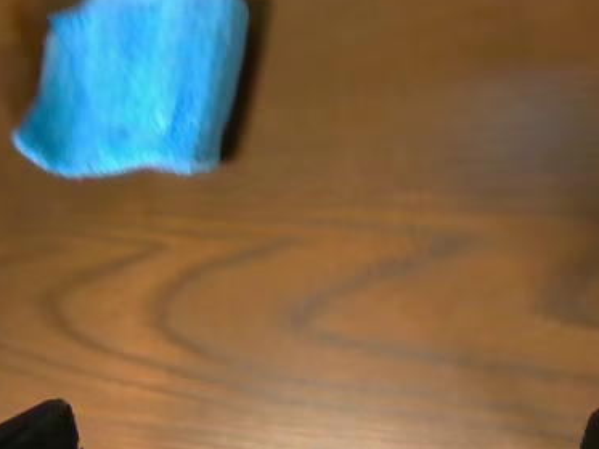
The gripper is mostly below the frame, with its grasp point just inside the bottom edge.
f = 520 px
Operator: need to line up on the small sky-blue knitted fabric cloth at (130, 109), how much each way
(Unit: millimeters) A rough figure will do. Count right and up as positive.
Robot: (-125, 18)
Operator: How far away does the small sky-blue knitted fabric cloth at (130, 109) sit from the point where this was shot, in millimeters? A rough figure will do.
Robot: 330
